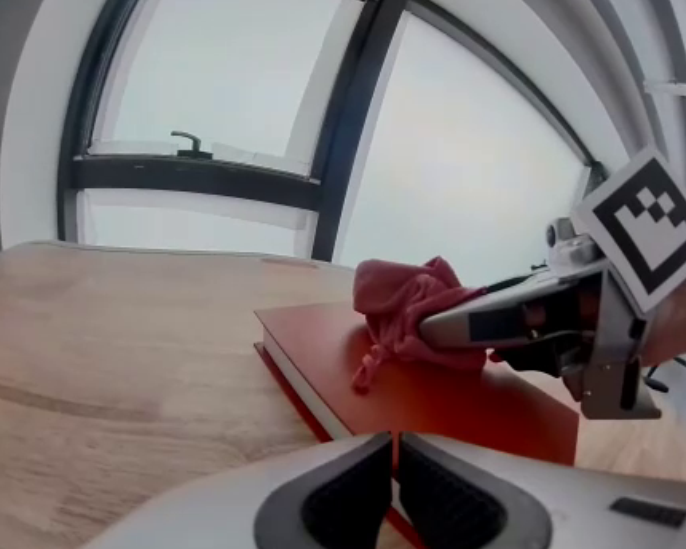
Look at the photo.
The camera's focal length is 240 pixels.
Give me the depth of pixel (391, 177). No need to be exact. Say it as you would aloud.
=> nine hundred twenty-five millimetres
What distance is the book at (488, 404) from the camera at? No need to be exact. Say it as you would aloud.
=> one hundred twenty-four millimetres
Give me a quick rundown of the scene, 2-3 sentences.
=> A gripper with a square black-and-white marker on it is holding a crumpled reddish cloth against a red hardcover book on a light wood table. Another gripper's dark fingertips show at the bottom edge of the view. Behind the table are dark-framed windows with bright, pale panes.
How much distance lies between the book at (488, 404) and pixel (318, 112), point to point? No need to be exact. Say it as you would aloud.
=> nine hundred twenty-nine millimetres
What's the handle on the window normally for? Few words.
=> opening and closing the window
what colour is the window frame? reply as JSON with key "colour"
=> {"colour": "black"}
